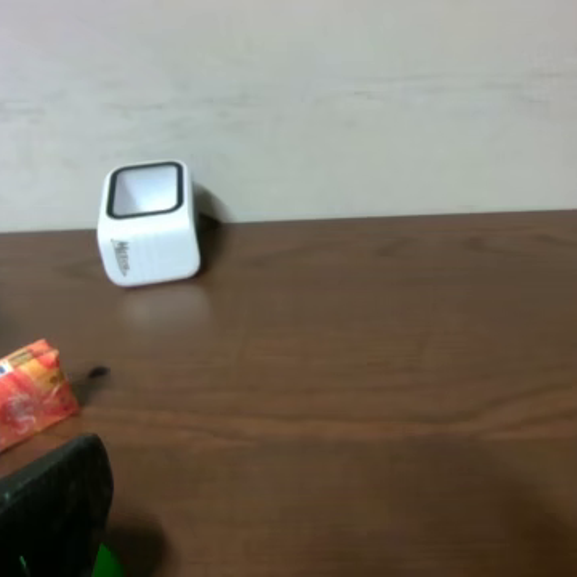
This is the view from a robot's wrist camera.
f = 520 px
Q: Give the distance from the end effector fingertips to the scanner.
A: 434 mm
